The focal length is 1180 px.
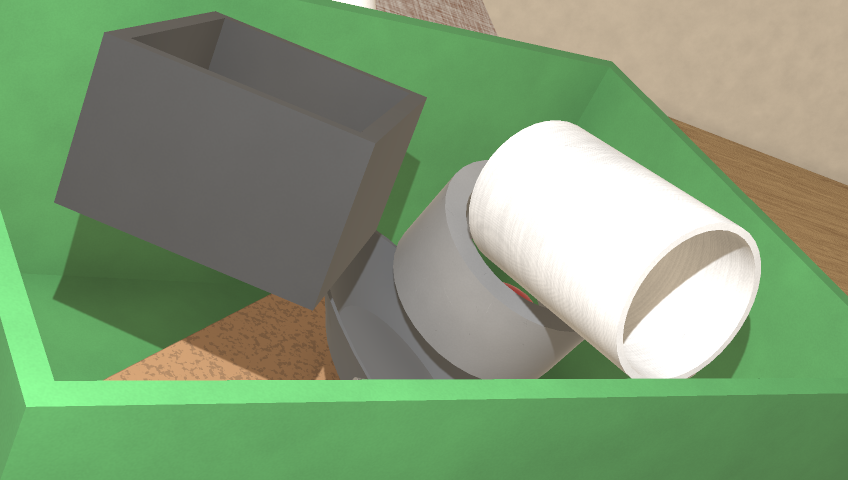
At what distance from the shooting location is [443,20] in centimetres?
112.0

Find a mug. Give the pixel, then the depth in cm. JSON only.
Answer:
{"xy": [606, 244], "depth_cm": 44.9}

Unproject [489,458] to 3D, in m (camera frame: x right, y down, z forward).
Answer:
(0.020, 0.068, 0.369)

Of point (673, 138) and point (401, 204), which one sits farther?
point (401, 204)

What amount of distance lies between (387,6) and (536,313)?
61.6 centimetres

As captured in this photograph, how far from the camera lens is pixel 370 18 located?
559 millimetres

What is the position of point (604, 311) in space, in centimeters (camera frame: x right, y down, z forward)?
(6.8, 2.7, 44.5)

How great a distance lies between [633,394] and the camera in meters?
0.38

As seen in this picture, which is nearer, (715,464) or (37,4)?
(715,464)

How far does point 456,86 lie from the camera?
61.0 cm

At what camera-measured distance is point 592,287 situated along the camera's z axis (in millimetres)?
450

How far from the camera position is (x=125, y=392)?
285 millimetres

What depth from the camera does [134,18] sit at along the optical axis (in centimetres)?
50.4

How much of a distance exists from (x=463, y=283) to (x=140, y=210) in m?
0.17

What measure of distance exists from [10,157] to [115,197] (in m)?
0.13

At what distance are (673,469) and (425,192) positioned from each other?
0.864 ft

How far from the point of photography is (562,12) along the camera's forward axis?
3.31 m

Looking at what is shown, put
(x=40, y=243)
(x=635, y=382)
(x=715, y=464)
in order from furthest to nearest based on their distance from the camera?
(x=40, y=243) → (x=715, y=464) → (x=635, y=382)
